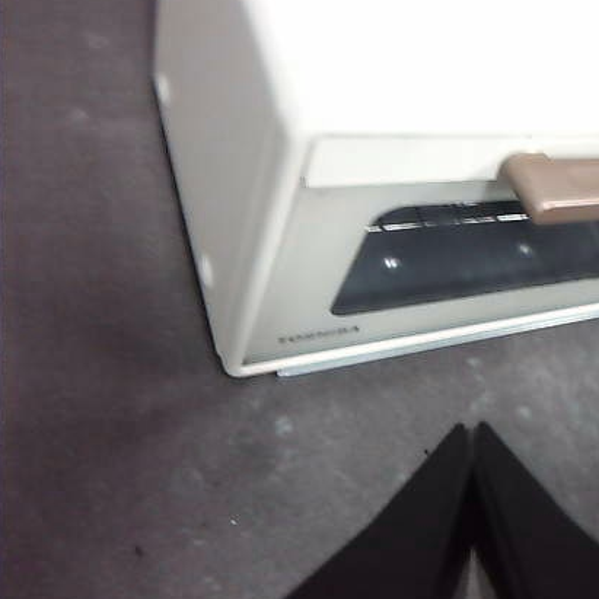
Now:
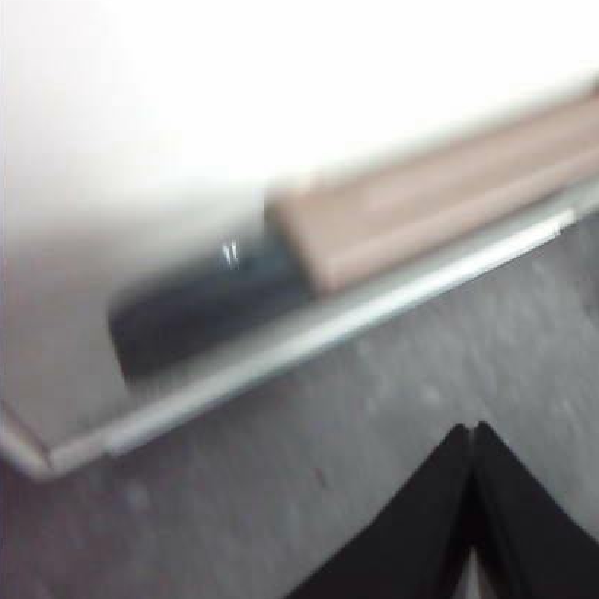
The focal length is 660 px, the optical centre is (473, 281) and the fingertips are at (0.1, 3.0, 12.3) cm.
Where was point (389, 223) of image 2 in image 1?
[582, 189]
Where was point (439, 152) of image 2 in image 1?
out of view
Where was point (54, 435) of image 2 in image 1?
[259, 343]
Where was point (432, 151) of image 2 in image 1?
out of view
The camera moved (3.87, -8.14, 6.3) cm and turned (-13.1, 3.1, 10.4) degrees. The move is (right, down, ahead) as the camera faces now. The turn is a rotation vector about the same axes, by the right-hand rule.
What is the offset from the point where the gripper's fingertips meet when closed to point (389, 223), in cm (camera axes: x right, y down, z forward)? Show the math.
In image 1: (582, 189)
Lens distortion: small
With the camera's turn undone = (582, 189) rotated by (13.1, -3.1, -10.4) degrees = (518, 13)
Disparity in y = 13 − 223 = -210 px
Pixels from centre = 13 − 281 = -268 px
Depth = (focal length × move down − pixels from centre × move ahead) / disparity = (660 × (-8.14) − (-268) × 6.3) / (-210) = (-5372.4 − (-1688.4)) / (-210) = -3684 / (-210) = 17.5 cm
Right of the camera = (x − centre x) × depth / focal length = (389 − 473) × 17.5 / 660 = -2.2 cm
Down from the camera = (y − centre y) × depth / focal length = (223 − 281) × 17.5 / 660 = -1.5 cm
From the fingertips = (right, down, depth) − fingertips = (-2.2, -1.5, 17.5) − (0.1, 3.0, 12.3) = (-2.3, -4.5, 5.2) cm
Between the fingers? no
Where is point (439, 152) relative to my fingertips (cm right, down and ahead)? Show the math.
In image 1: out of view, so can't triangulate
Depth by eye ≈ 19.0 cm
Right of the camera = (x − centre x) × depth / focal length = (439 − 473) × 19.0 / 660 = -1.0 cm
Down from the camera = (y − centre y) × depth / focal length = (152 − 281) × 19.0 / 660 = -3.7 cm
From the fingertips = (right, down, depth) − fingertips = (-1.0, -3.7, 19.0) − (0.1, 3.0, 12.3) = (-1.1, -6.7, 6.7) cm
Between the fingers? no
